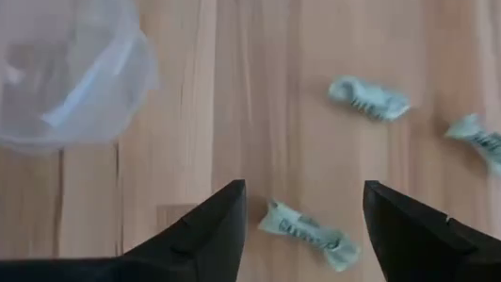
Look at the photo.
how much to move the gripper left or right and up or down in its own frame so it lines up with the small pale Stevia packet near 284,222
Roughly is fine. left 1 centimeter, down 5 centimeters
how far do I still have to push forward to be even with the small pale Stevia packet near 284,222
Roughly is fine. 5 centimeters
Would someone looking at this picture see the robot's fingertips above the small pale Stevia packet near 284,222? yes
